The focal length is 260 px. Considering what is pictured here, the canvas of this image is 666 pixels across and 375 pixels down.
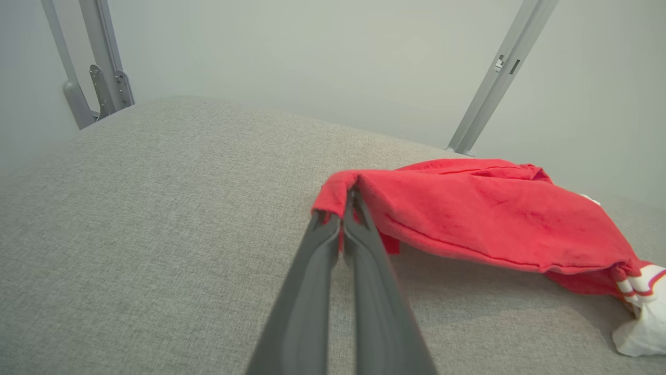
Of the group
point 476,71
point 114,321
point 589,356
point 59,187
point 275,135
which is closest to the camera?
point 114,321

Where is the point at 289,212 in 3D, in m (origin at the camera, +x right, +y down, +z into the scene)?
(-0.039, 0.030, 0.234)

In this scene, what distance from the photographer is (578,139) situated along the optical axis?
0.683 m

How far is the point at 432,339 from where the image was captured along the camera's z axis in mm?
173

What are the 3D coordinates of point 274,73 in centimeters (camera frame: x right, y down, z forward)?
(-15.3, -27.8, 66.8)

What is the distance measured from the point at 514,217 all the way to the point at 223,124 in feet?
1.105

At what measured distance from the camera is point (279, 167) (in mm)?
283

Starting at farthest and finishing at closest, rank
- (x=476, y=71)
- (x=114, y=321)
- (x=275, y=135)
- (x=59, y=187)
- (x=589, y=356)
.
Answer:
(x=476, y=71) → (x=275, y=135) → (x=59, y=187) → (x=589, y=356) → (x=114, y=321)

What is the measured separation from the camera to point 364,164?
1.044 ft

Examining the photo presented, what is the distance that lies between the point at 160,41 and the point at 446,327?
0.847 meters

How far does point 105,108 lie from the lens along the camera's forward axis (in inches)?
29.76

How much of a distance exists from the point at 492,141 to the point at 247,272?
76.8 cm

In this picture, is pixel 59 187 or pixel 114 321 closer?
pixel 114 321

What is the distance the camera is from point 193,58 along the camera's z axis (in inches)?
26.16

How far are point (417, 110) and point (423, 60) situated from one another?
127mm

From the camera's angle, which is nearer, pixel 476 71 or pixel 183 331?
pixel 183 331

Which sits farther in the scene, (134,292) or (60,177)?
(60,177)

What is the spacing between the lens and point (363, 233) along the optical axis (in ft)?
0.258

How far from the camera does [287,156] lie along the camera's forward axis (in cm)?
30.3

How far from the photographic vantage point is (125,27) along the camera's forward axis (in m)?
0.633

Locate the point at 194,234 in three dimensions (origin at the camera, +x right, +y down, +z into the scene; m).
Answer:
(-0.109, 0.044, 0.200)

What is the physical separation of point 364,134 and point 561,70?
22.45 inches

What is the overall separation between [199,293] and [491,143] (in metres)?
0.800
